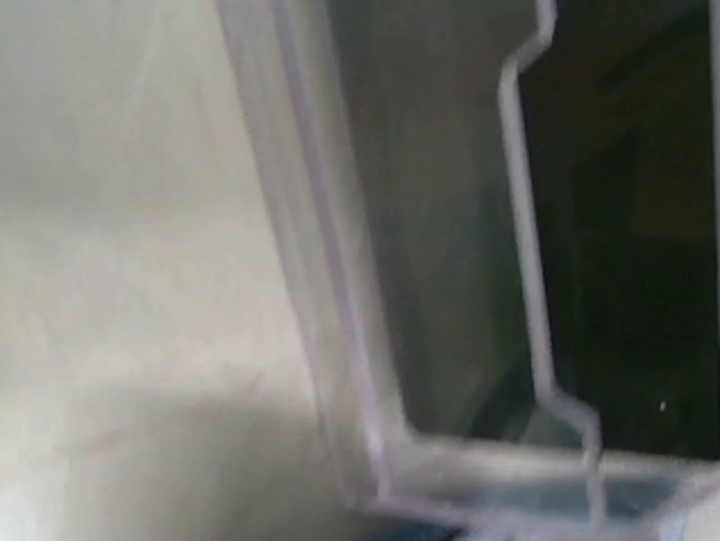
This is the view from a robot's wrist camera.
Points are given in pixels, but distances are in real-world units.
Euclidean distance point (323, 80) to point (389, 169) - 1.8 cm
Euclidean distance point (216, 182) to point (187, 178) - 0.5 cm
Euclidean distance point (691, 523) to point (689, 55) - 16.4 cm
distance from camera to point (323, 80) - 14.9 cm
